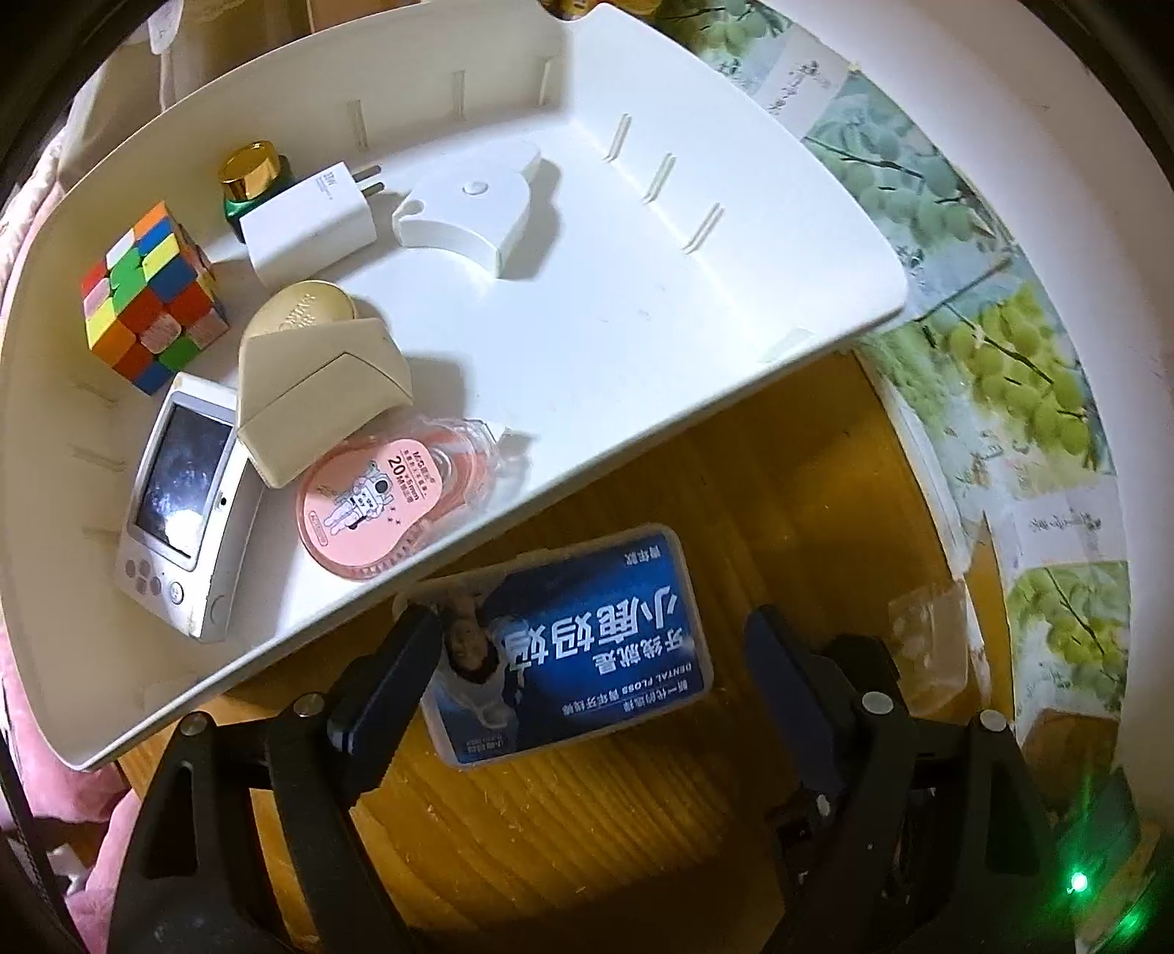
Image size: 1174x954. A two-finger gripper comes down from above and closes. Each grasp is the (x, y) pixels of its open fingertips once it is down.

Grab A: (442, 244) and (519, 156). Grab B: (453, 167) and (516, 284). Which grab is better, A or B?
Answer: B

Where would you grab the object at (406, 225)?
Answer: [[418, 178], [555, 216]]

